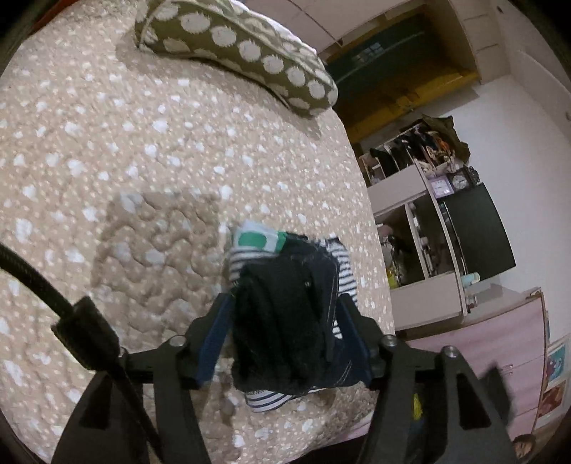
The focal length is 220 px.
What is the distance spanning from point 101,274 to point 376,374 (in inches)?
6.28

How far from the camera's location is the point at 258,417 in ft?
0.471

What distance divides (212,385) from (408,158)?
2.244 m

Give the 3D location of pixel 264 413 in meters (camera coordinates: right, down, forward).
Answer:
(-0.017, 0.152, 0.149)

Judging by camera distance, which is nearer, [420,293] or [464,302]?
[464,302]

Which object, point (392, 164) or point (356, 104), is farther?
point (356, 104)

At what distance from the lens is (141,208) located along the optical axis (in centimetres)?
13.9

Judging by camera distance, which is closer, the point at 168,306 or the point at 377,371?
the point at 377,371

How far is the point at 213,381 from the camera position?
134 mm

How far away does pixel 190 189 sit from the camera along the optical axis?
17.7 cm

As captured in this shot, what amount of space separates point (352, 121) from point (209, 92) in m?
2.730

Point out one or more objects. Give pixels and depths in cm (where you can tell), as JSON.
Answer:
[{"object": "pink dresser", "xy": [500, 328]}, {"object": "pants", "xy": [286, 321], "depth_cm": 12.8}, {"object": "beige spotted bedspread", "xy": [125, 161], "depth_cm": 13.8}, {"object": "striped black-and-white garment", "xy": [343, 271]}]

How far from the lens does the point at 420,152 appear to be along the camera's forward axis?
1.679 metres

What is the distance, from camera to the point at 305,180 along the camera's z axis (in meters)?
0.324

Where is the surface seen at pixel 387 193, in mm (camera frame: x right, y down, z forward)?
(818, -377, 1586)

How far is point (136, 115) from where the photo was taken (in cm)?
15.5

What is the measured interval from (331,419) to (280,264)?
0.216 metres

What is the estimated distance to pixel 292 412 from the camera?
0.549 feet
